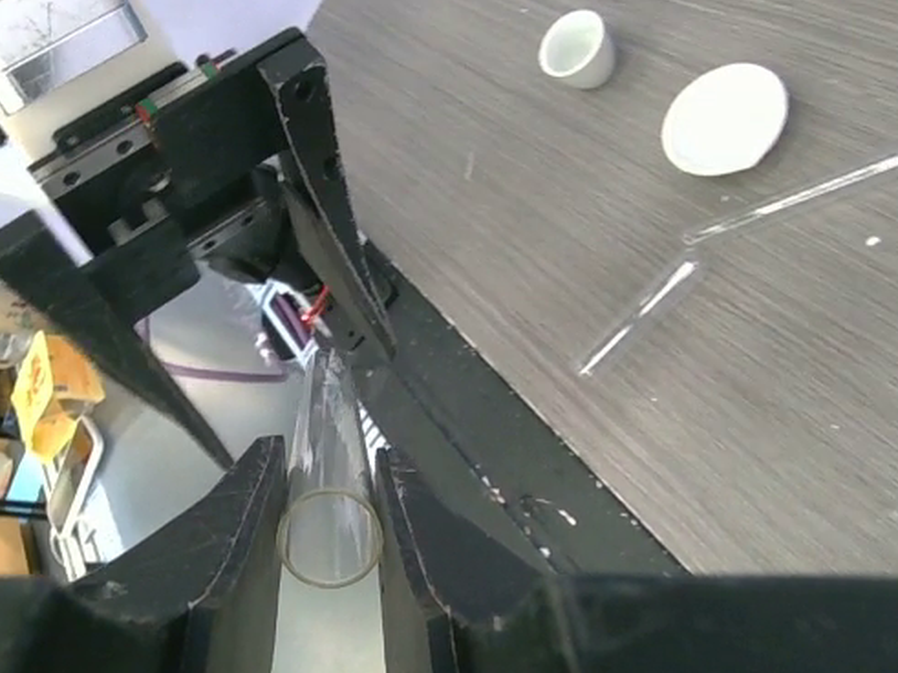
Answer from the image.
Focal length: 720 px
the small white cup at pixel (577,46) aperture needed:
4.8 centimeters
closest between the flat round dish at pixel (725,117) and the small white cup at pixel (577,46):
the flat round dish
